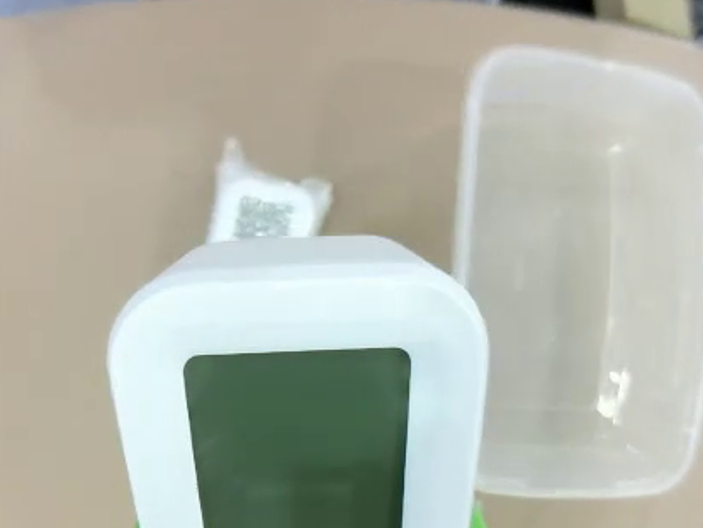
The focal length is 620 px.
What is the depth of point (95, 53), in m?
0.51
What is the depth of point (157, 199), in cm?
52.0
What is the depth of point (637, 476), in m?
0.44
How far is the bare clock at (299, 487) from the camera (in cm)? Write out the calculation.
Physical size ≈ 6.1 cm
Endpoints: (132, 491), (472, 483)
Size in the image = √((472 − 132)² + (491 − 483)²) = 340 px
Distance = focal length × physical size ÷ size in the image = 620 × 6.1 ÷ 340 = 11.1 cm
